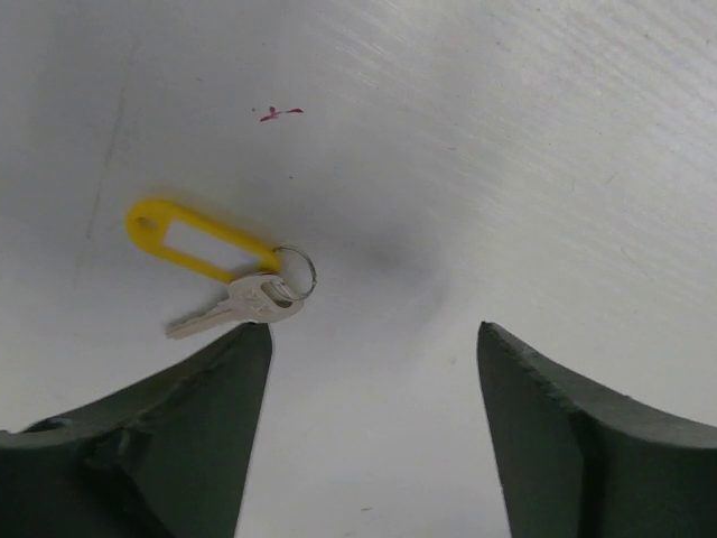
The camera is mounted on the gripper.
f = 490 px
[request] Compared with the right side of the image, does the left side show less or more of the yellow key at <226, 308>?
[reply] More
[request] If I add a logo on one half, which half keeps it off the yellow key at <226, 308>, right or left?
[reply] Right
